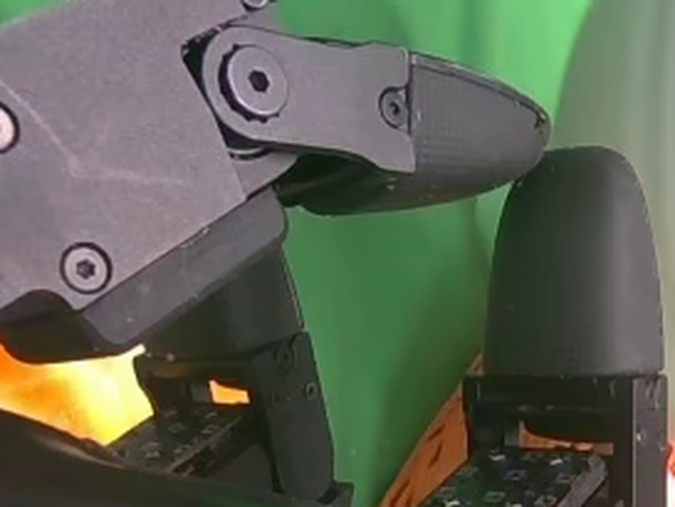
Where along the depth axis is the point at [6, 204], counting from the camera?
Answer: 0.097m or so.
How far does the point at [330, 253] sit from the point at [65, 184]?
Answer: Around 0.230m.
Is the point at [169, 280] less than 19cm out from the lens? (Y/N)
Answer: Y
